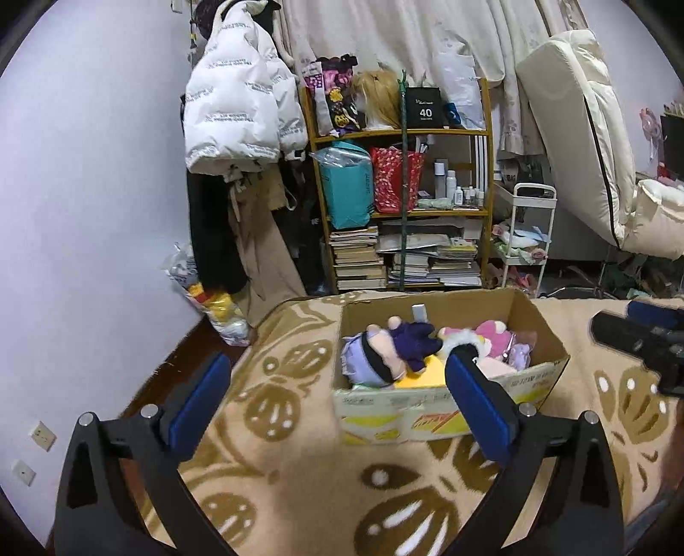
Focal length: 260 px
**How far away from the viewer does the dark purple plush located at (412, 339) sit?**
24.8 cm.

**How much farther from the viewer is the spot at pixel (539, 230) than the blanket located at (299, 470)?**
65.7 cm.

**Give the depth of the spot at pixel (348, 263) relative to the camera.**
111.2 cm.

